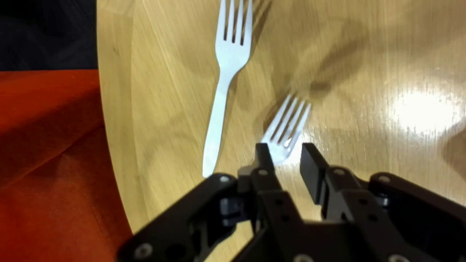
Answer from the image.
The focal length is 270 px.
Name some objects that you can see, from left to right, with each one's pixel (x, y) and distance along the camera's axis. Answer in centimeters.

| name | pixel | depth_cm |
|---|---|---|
| black fabric | [35, 34] | 86.7 |
| orange fabric | [43, 113] | 43.0 |
| orange fabric | [70, 208] | 49.7 |
| white plastic fork | [232, 55] | 18.4 |
| white plastic fork | [281, 136] | 20.6 |

